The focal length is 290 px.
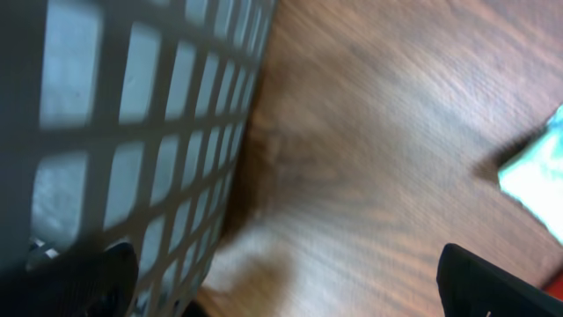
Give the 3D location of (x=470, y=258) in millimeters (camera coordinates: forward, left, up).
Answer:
(78, -52, -27)

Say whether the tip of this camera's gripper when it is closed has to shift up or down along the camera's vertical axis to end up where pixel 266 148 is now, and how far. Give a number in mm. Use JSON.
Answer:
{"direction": "up", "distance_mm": 43}

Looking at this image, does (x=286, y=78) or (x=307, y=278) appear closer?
(x=286, y=78)

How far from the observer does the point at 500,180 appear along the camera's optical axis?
19.4 cm

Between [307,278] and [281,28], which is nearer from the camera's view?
[281,28]

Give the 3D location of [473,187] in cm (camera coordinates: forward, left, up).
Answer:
(21.7, -14.7, -2.1)

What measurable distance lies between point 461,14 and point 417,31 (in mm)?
30

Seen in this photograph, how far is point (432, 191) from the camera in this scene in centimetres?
22.5

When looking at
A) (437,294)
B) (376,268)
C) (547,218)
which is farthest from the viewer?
(376,268)

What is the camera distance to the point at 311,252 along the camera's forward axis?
0.260 meters

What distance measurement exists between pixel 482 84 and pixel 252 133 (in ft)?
0.599

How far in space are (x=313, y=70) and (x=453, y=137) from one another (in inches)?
4.74

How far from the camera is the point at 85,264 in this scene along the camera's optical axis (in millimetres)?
76

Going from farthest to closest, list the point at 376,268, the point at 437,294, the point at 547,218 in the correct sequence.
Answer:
1. the point at 376,268
2. the point at 547,218
3. the point at 437,294

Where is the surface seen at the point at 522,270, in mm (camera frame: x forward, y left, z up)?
(217, -185, -86)

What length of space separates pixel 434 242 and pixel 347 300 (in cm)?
9.3

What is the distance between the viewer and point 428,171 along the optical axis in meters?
0.224

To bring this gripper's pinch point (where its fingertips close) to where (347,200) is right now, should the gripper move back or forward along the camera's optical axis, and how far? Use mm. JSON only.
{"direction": "forward", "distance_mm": 149}

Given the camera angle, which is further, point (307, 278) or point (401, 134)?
point (307, 278)

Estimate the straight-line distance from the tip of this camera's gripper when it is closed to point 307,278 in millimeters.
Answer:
189

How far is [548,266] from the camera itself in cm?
21.2

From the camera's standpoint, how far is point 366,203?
24.0 cm

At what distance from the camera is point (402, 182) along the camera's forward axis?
0.756 ft

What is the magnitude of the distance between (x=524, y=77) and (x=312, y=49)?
153mm

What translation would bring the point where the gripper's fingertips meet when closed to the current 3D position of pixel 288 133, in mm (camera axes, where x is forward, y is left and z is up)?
(153, -6, 56)

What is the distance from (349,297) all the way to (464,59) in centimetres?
21.6

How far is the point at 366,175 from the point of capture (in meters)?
0.237
